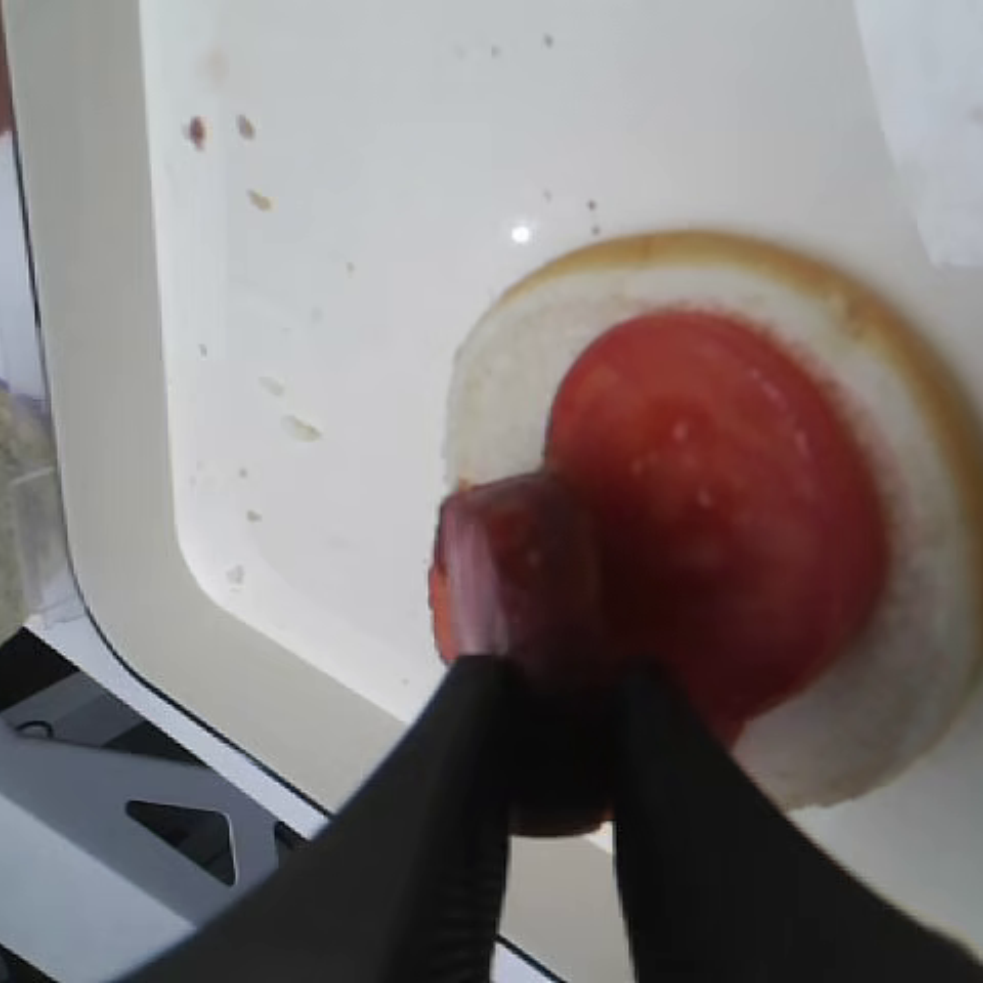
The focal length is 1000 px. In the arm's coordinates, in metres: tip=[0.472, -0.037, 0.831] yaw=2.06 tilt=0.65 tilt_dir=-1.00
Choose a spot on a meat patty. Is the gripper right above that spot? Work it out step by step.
Meat patty: pixel (519, 564)
Where the gripper would land: (560, 737)
Gap right in the image: about -0.007 m
Gap up in the image: about 0.022 m
Image right, in the arm's axes = (cos(yaw), sin(yaw)) = (cos(2.06), sin(2.06)) = (-0.470, 0.883)
Image up, in the arm's axes = (-sin(yaw), cos(yaw)) = (-0.883, -0.470)
Move = gap right * image right + gap up * image up = -0.007 * (-0.470, 0.883) + 0.022 * (-0.883, -0.470) = (-0.016, -0.017) m
Target = tip + move = (0.472, -0.037) + (-0.016, -0.017) = (0.456, -0.054) m
Length of the move = sqrt((-0.016)^2 + (-0.017)^2) = 0.023 m
Lined up (within 0.02 m)? 0.023 >= 0.02, so no
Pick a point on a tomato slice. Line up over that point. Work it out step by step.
Tomato slice: pixel (719, 515)
Where the gripper would land: (560, 737)
Gap right in the image: about 0.002 m
Gap up in the image: about 0.017 m
Image right, in the arm's axes = (cos(yaw), sin(yaw)) = (cos(2.06), sin(2.06)) = (-0.470, 0.883)
Image up, in the arm's axes = (-sin(yaw), cos(yaw)) = (-0.883, -0.470)
Move = gap right * image right + gap up * image up = 0.002 * (-0.470, 0.883) + 0.017 * (-0.883, -0.470) = (-0.016, -0.006) m
Target = tip + move = (0.472, -0.037) + (-0.016, -0.006) = (0.456, -0.043) m
Length of the move = sqrt((-0.016)^2 + (-0.006)^2) = 0.017 m
Lined up before the move (within 0.02 m)? 0.017 < 0.02, so yes
